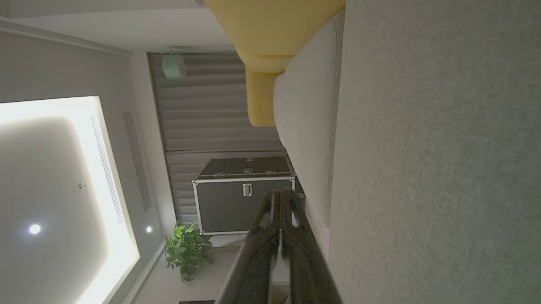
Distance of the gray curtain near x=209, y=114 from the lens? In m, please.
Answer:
3.688 m
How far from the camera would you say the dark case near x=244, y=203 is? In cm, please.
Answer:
282.2 cm
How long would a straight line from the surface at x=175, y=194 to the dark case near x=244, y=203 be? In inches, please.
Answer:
67.6 in
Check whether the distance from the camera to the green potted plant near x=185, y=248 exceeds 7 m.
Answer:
nope
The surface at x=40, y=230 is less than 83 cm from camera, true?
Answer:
nope
